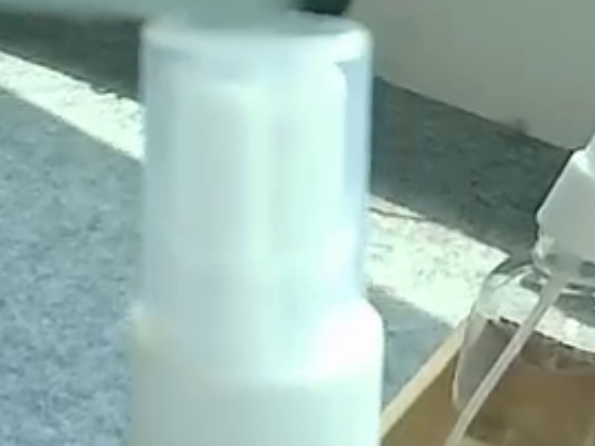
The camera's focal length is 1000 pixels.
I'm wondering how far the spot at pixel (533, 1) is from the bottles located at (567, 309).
The Euclidean distance from the bottles located at (567, 309) to the spot at pixel (533, 1) measures 29.1 centimetres.
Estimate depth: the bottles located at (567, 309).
The camera sees the bottles located at (567, 309) at a depth of 22.9 centimetres.
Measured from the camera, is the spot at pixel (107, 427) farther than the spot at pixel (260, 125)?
yes
